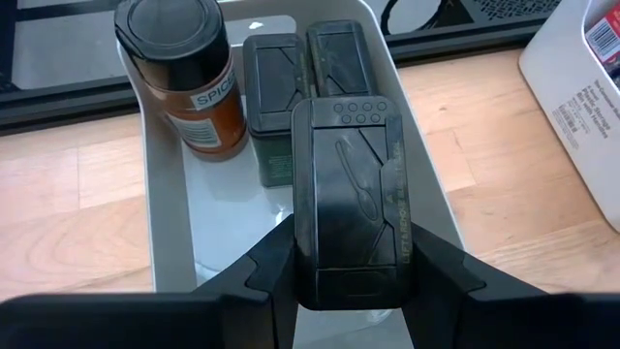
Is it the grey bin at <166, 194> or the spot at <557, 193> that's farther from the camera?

The spot at <557, 193>.

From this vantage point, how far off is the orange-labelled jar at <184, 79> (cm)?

13.5 centimeters.

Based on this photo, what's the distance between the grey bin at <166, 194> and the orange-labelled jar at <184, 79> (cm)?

7.1 centimeters.

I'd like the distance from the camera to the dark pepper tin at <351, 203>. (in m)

0.081 meters.

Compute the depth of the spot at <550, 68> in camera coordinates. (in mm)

243 millimeters.

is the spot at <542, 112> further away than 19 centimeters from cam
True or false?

True.

